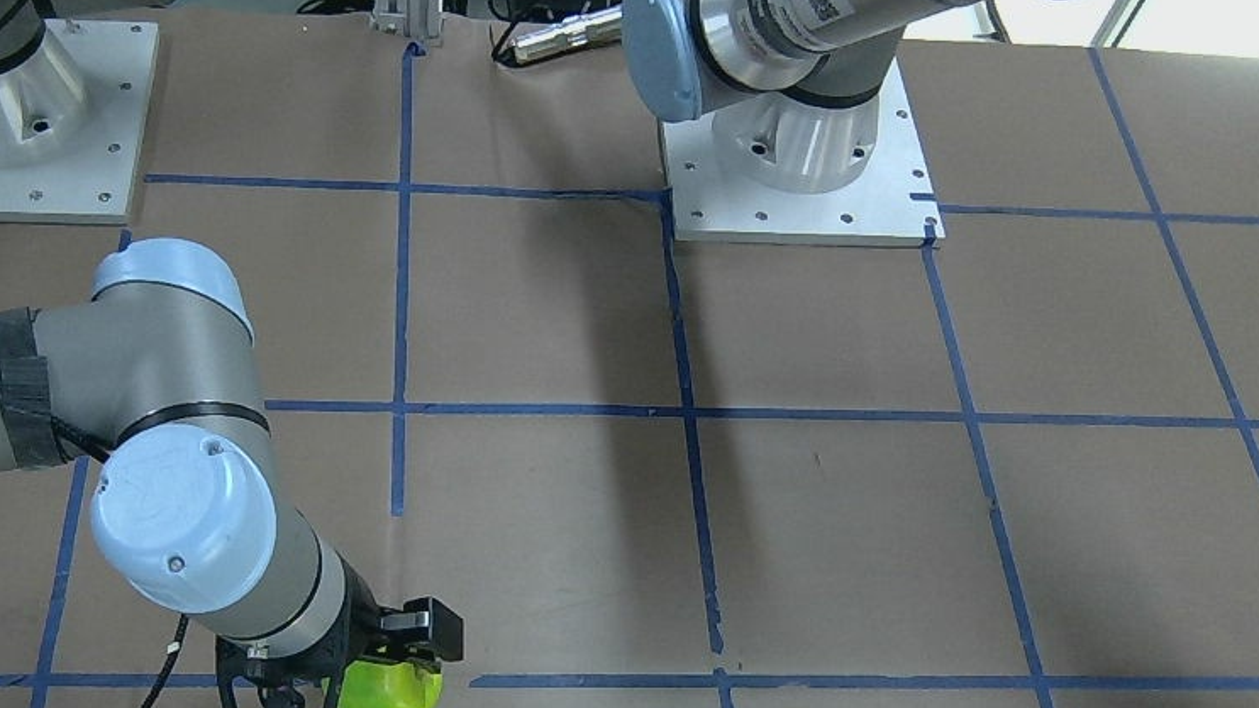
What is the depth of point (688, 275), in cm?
105.8
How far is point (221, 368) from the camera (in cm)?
57.5
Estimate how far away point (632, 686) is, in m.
0.86
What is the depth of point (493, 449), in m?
0.95
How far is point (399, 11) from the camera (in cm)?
116.4
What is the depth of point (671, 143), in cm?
111.9
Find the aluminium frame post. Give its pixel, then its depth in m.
(409, 0), 1.160 m
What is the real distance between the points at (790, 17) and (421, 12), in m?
0.49
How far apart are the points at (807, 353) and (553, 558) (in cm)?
30.8
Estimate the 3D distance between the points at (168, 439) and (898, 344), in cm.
72.0
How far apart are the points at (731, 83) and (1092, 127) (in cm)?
49.8
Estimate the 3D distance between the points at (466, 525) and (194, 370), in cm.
38.5
